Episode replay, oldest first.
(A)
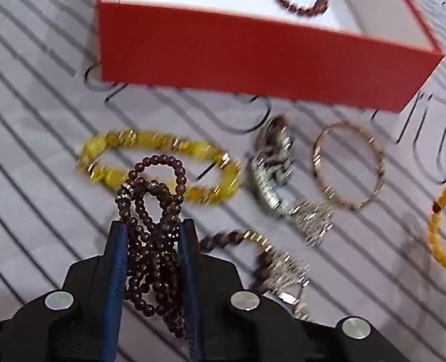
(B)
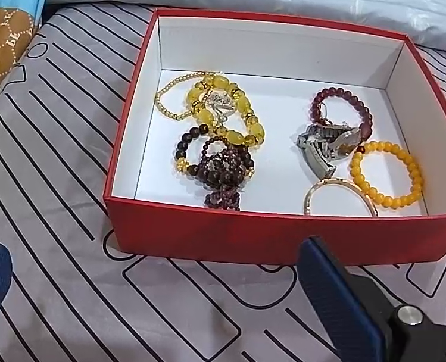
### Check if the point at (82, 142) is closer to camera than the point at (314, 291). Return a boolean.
false

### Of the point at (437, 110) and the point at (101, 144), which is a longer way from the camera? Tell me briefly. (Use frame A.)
Probably the point at (437, 110).

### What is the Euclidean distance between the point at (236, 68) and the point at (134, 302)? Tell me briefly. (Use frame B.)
I get 21.5 centimetres.

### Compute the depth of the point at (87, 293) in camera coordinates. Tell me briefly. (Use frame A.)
Roughly 8.3 centimetres.

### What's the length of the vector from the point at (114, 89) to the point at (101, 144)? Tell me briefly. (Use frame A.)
Straight line: 4.3 centimetres.

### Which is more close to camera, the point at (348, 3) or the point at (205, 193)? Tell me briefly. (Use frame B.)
Should be the point at (205, 193).

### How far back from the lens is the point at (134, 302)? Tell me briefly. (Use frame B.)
It's about 20.2 centimetres away.

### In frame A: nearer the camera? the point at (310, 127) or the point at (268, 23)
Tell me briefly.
The point at (268, 23) is closer.

